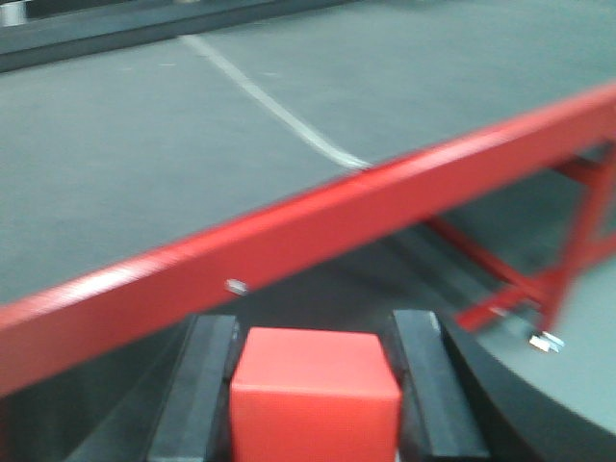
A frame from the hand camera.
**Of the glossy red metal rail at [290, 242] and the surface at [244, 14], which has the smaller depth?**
The nearer one is the glossy red metal rail at [290, 242].

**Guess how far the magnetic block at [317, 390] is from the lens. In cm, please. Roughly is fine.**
Close to 9 cm.

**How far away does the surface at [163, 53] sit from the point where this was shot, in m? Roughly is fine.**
Depth: 1.18 m.

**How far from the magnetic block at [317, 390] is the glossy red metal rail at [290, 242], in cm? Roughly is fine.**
Estimated: 53 cm.

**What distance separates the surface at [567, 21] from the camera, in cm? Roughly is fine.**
Close to 119 cm.

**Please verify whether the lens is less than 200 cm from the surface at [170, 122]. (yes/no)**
yes

